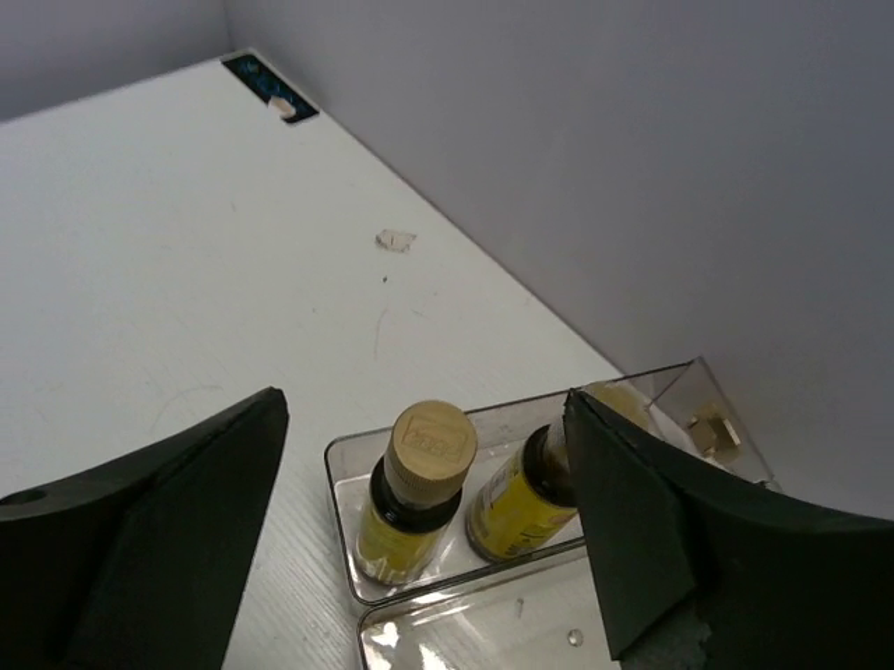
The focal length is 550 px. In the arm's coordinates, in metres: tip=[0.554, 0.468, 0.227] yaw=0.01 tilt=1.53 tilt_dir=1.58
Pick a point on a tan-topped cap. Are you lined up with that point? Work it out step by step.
Tan-topped cap: pixel (433, 445)
Where the gripper would land if lowered vertically: (410, 448)
Offset right in the image ≈ 0.007 m
Offset up in the image ≈ 0.002 m
Image right, in the arm's axes = (cos(yaw), sin(yaw)) = (cos(0.01), sin(0.01)) = (1.000, 0.010)
Image up, in the arm's axes = (-sin(yaw), cos(yaw)) = (-0.010, 1.000)
Move = offset right × image right + offset up × image up = 0.007 × (1.000, 0.010) + 0.002 × (-0.010, 1.000) = (0.007, 0.002) m
Goal = tip + move = (0.554, 0.468) + (0.007, 0.002) = (0.561, 0.470) m
Distance to move = √(0.007² + 0.002²) = 0.007 m
Lined up (within 0.02 m)? 0.007 < 0.02, so yes
